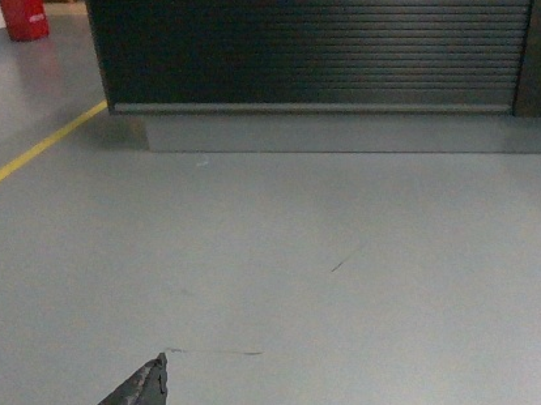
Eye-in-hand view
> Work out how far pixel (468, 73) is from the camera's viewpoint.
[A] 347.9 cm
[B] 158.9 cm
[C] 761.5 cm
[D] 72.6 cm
[B]
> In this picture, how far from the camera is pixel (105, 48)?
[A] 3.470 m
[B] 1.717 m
[B]
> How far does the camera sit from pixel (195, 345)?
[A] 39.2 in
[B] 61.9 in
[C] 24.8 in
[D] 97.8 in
[A]
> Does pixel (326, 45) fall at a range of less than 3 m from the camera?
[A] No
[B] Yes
[B]
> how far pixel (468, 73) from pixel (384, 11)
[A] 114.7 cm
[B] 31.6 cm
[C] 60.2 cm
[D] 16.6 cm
[B]
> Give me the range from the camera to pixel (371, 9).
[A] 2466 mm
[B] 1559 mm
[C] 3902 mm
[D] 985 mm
[B]
